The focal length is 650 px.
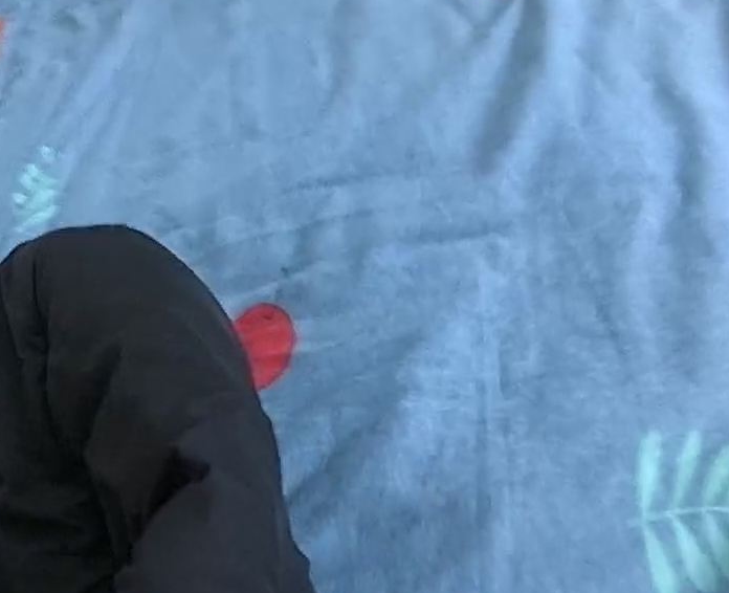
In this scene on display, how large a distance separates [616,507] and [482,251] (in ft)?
0.377

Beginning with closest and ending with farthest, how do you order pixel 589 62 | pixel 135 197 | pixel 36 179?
pixel 589 62 < pixel 135 197 < pixel 36 179

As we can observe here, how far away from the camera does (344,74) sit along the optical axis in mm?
364

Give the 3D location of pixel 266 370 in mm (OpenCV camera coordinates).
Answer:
(-40, 30, 259)

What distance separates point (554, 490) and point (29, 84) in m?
0.582

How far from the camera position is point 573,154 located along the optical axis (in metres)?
0.278

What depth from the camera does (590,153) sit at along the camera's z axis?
0.905 feet

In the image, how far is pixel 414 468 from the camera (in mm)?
214

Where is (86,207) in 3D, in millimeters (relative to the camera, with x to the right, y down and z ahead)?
(-169, -59, 373)

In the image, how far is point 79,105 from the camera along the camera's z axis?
1.534 ft

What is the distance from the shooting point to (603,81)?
29.9cm

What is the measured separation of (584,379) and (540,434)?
0.026 metres

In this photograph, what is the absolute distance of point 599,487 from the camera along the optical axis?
0.194 m

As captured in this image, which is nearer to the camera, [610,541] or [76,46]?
[610,541]

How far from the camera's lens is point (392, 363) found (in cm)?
24.3

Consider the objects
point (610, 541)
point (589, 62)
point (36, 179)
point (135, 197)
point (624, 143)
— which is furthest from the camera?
point (36, 179)

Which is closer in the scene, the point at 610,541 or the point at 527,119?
the point at 610,541

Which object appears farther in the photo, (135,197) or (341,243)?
(135,197)

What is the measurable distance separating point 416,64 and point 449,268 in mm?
148

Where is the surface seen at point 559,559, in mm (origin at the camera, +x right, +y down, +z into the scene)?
(64, 77, 183)

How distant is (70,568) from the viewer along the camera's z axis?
16.9 cm

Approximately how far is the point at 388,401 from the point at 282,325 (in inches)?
2.47

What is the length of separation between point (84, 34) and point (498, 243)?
0.503 metres
